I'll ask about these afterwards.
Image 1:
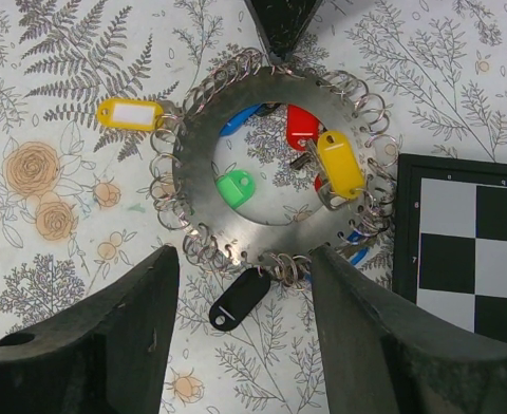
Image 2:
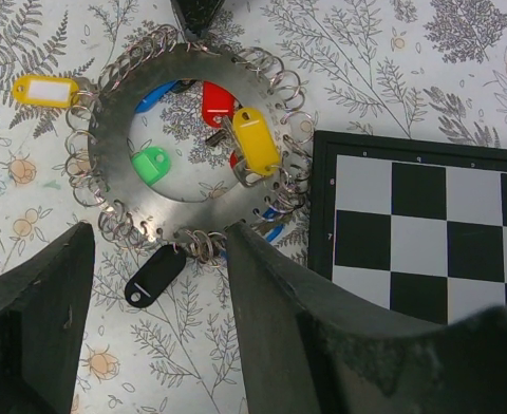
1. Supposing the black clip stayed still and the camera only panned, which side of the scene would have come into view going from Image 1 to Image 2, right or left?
Right
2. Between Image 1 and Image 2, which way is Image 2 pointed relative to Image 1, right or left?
Right
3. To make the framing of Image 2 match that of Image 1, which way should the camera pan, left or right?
Left
